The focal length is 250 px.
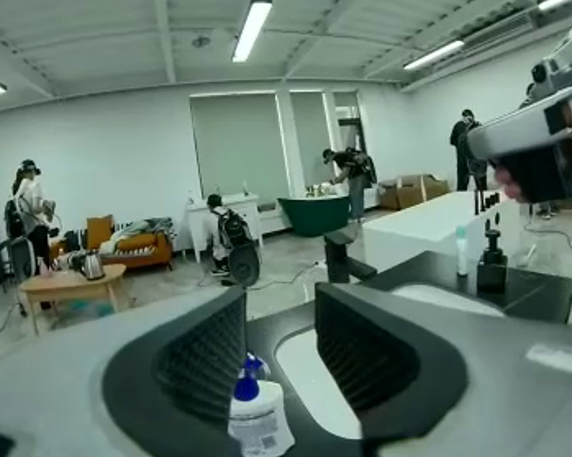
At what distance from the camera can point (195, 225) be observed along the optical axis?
3322mm

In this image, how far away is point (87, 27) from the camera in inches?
60.62

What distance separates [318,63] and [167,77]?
2.58 m

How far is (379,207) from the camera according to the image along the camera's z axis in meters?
5.07

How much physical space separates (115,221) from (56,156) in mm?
1409

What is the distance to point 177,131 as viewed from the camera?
3516 millimetres

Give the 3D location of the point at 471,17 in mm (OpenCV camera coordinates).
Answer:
(2531, -2579, 2043)

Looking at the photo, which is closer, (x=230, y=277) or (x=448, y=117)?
(x=230, y=277)

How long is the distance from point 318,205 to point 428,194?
2020mm

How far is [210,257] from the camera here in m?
3.58

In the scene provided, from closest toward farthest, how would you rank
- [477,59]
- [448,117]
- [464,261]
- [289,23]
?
[464,261]
[289,23]
[477,59]
[448,117]

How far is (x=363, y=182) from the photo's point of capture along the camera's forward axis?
4059 mm

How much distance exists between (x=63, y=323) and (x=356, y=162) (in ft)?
14.05

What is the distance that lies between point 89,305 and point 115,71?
311.8cm

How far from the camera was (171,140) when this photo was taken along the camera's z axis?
137.71 inches

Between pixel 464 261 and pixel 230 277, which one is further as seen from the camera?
pixel 230 277

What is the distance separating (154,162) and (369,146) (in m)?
3.99

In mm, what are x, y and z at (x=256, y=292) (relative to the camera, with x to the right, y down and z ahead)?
(-277, 620, 2407)

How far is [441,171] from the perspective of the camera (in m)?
4.77

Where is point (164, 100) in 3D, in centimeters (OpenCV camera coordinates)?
(-197.0, -198.8, 333.1)

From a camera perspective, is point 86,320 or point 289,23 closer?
point 86,320

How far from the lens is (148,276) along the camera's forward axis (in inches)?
119.80

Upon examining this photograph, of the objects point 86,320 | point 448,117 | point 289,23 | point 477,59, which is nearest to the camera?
point 86,320
